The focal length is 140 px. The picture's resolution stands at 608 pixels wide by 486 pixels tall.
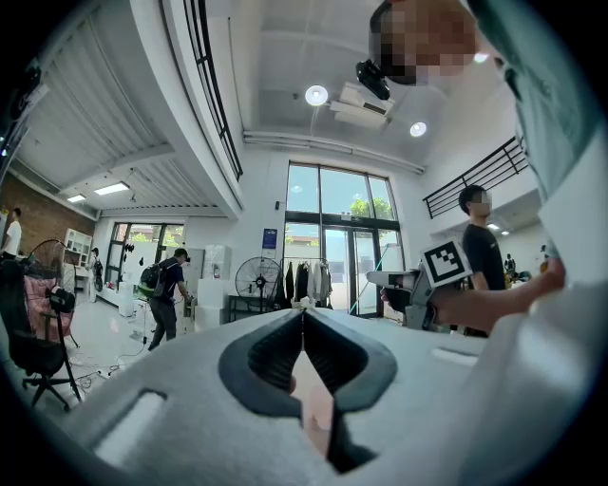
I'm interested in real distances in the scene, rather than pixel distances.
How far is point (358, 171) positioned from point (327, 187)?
135.8 centimetres

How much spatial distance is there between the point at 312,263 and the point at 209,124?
2951mm

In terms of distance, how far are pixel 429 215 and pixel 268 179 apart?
533.4 centimetres

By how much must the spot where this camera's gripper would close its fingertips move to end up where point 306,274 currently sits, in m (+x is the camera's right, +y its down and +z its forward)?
(0.057, 0.673, 2.696)

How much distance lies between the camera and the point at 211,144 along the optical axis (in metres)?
1.41

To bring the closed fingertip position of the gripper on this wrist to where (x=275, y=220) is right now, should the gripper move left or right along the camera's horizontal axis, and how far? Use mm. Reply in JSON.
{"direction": "left", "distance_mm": 625}

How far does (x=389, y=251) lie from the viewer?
373.7cm

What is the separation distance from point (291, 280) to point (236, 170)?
2830mm

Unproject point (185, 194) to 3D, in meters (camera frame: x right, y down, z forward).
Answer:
(-2.400, -0.915, 2.367)

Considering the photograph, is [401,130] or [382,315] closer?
[382,315]

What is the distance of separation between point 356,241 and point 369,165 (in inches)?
100.79

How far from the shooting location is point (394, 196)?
13.462ft

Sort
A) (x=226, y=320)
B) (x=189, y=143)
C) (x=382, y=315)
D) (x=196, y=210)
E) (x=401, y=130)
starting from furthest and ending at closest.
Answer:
(x=401, y=130) → (x=382, y=315) → (x=196, y=210) → (x=226, y=320) → (x=189, y=143)

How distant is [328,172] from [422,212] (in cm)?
343.8

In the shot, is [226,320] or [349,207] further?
[349,207]

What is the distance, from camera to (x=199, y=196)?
8.335 feet

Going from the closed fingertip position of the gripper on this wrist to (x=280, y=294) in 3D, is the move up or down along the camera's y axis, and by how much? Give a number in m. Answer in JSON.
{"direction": "down", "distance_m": 1.036}

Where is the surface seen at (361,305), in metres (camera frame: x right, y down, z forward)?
(1.477, 1.688, 3.274)

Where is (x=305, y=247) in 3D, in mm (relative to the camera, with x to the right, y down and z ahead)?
(56, 207, 3436)

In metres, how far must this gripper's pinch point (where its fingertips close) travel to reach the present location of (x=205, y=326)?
2.96

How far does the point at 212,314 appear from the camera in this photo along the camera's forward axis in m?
2.07

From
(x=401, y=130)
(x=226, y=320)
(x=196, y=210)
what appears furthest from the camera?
(x=401, y=130)

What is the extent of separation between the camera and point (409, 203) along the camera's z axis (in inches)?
155.10

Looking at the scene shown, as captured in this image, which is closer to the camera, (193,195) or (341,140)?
(193,195)

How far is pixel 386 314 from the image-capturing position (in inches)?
119.91

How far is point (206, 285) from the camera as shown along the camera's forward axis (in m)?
2.19

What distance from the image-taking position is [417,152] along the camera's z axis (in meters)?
4.12
